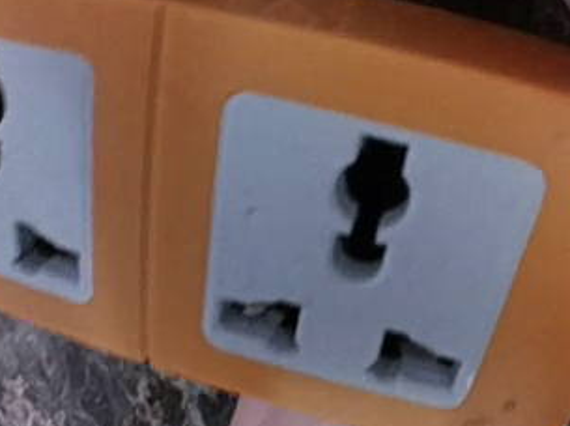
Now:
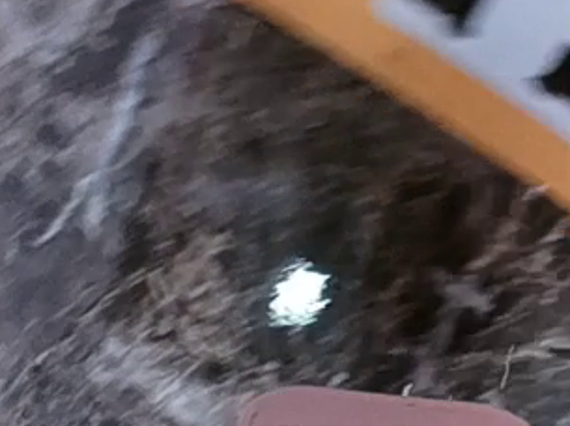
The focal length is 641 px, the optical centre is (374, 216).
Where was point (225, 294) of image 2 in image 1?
[45, 420]
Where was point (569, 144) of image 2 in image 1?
[66, 302]
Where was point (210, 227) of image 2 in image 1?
[9, 373]
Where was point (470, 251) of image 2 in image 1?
hidden
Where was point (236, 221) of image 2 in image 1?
[20, 366]
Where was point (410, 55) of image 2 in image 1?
out of view
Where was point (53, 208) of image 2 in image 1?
out of view
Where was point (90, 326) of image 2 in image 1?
out of view
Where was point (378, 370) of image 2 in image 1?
out of view
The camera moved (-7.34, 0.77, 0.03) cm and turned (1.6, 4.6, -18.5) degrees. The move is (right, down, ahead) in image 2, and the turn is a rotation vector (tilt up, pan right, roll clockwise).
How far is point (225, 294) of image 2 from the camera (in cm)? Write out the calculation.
In image 1: (45, 420)
Lens distortion: too large to triangulate
Depth by eye ≈ 13.0 cm
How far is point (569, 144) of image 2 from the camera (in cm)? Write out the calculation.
In image 1: (66, 302)
Lens distortion: too large to triangulate
Depth by eye ≈ 7.5 cm
